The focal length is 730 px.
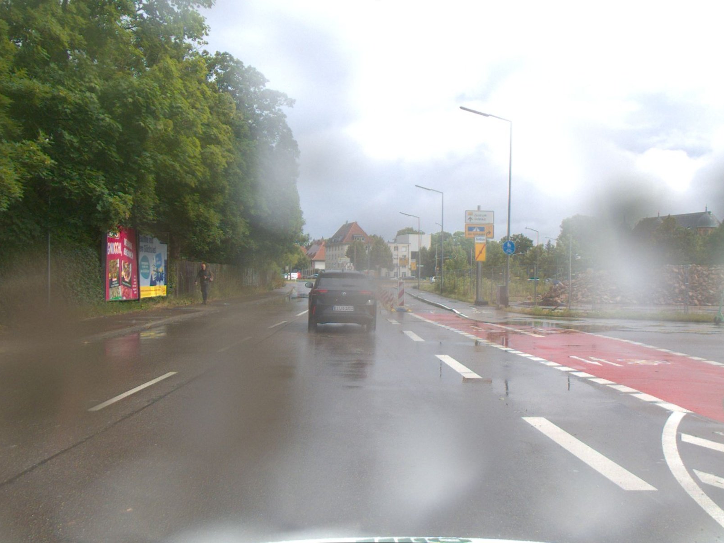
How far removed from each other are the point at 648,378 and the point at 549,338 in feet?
22.5

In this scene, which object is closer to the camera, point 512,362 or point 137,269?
point 137,269

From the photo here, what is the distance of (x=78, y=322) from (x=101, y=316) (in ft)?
6.22

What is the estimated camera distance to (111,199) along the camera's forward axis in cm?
1680

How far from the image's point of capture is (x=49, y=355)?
46.6 ft

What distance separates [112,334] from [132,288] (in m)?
10.1

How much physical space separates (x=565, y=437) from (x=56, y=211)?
46.2 ft

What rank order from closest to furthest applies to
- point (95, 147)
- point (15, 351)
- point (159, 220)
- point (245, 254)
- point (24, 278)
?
point (15, 351) < point (95, 147) < point (24, 278) < point (159, 220) < point (245, 254)

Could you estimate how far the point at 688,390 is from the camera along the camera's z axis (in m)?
9.86

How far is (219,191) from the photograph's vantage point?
2880cm

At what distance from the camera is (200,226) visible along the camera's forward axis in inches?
1116

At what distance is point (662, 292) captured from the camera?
1684 inches

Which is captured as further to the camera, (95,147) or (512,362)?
(512,362)

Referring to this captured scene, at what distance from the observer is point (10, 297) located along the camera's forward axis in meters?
18.1

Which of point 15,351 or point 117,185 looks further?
point 117,185

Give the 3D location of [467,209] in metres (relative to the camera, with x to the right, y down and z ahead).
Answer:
(5.80, -3.24, 40.09)

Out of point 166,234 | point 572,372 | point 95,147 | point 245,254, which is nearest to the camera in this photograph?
point 572,372

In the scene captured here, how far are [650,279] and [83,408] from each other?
41.2 meters

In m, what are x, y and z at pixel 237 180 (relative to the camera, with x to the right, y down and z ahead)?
(-5.73, -4.00, 33.80)

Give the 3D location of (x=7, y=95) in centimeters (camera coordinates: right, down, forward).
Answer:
(-725, -342, 1503)

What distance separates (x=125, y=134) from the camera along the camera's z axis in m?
17.3

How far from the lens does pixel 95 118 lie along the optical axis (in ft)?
54.5

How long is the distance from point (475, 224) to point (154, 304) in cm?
1837
